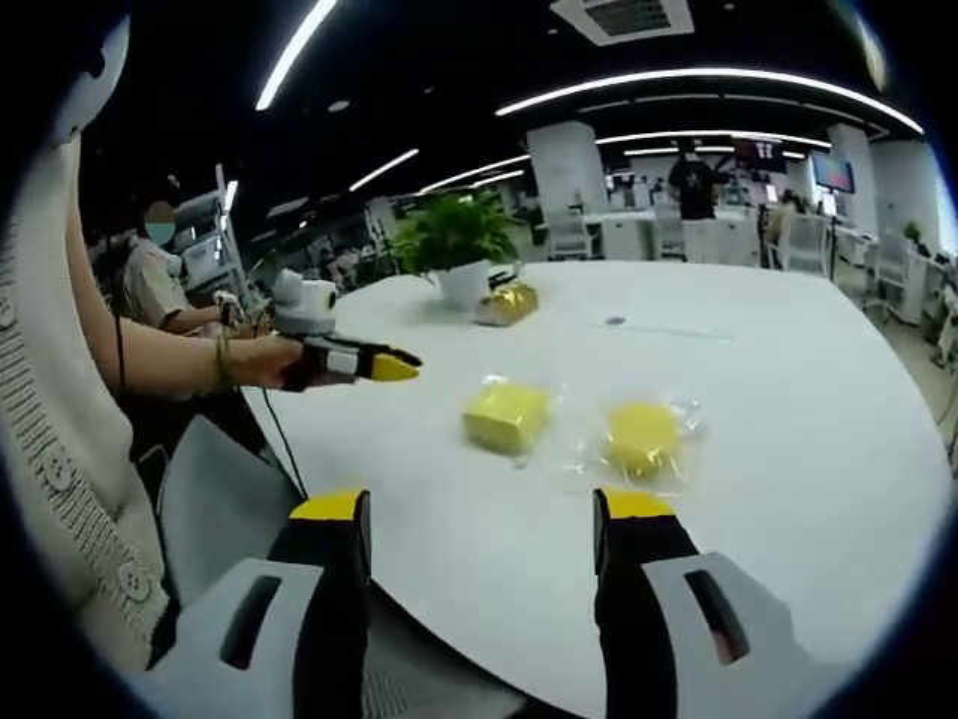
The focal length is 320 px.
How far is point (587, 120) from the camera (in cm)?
419.9
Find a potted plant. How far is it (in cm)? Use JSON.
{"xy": [451, 238], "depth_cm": 77.8}
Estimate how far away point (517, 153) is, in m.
4.804
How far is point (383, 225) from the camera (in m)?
5.351
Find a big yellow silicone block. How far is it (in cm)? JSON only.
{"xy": [506, 415], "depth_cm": 35.4}
